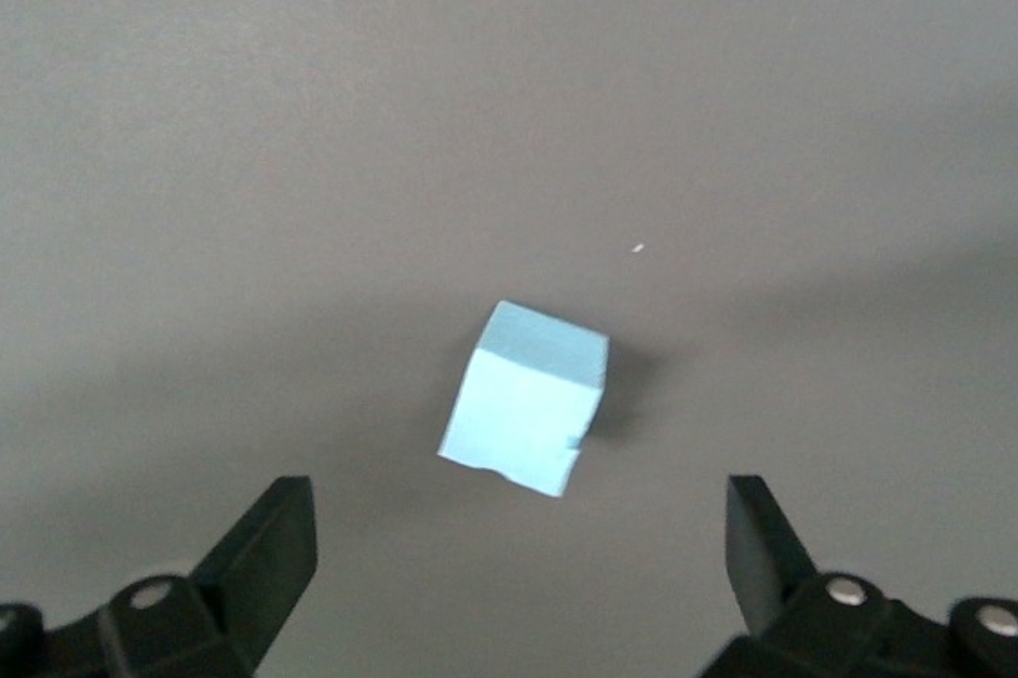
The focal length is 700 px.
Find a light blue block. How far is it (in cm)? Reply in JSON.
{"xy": [534, 381], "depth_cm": 29.6}
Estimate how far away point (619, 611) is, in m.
0.403
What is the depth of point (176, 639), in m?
0.097
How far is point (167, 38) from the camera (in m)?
0.336
